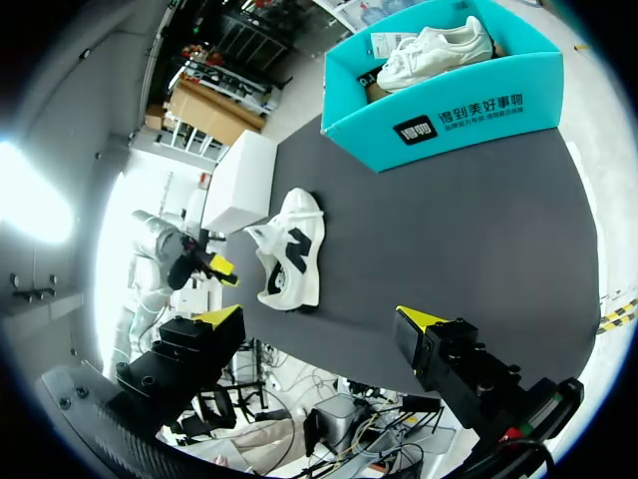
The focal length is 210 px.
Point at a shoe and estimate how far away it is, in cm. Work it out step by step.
Pixel: (289, 241)
Edge pixels: (256, 255), (320, 244)
Size in the image = √((320 - 256)² + (255 - 244)²) = 65 px
Actual size ≈ 14.5 cm
Distance = focal length · actual size / size in the image = 210 · 14.5 / 65 = 46.8 cm
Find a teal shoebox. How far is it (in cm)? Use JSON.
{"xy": [469, 102], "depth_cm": 18.1}
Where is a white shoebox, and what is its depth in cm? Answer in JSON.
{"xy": [237, 202], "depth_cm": 60.5}
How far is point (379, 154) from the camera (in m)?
0.338
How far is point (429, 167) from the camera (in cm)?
32.2
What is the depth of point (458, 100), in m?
0.185
